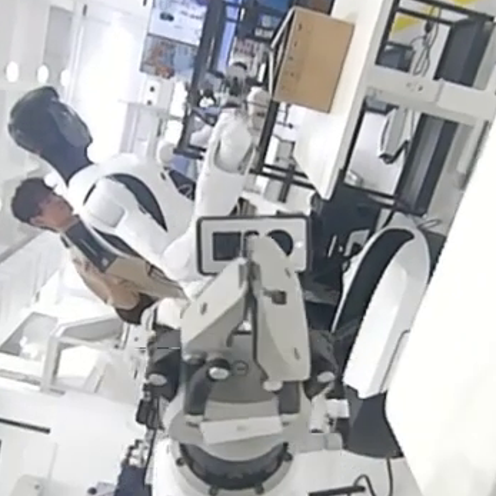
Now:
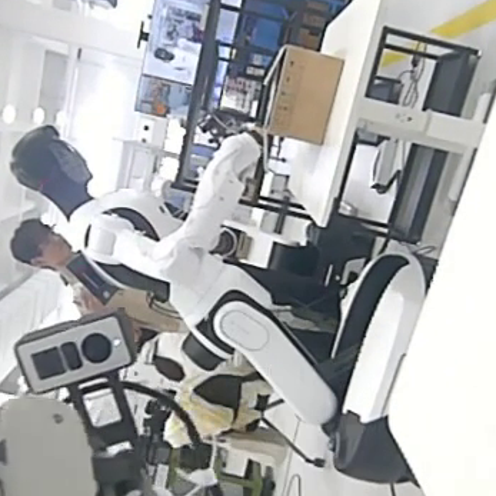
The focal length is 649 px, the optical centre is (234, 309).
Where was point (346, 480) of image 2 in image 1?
[343, 453]
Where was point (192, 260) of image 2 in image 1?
[193, 230]
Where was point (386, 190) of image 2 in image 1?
[393, 161]
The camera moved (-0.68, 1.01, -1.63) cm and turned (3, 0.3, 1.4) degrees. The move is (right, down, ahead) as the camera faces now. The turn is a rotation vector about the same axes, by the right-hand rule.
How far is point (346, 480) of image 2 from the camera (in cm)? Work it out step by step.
Same point in image 1: (343, 453)
Lens distortion: small
Corrected for the turn = (343, 453) rotated by (-3, -0.3, -1.4) degrees = (345, 486)
Parallax in y = 486 - 480 = 6 px, too small to triangulate
Estimated depth: about 318.6 cm
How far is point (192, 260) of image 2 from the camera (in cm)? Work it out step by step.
Same point in image 1: (193, 230)
Lens distortion: small
Corrected for the turn = (193, 230) rotated by (-3, -0.3, -1.4) degrees = (188, 265)
Parallax in y = 265 - 260 = 5 px, too small to triangulate
Estimated depth: about 190.2 cm
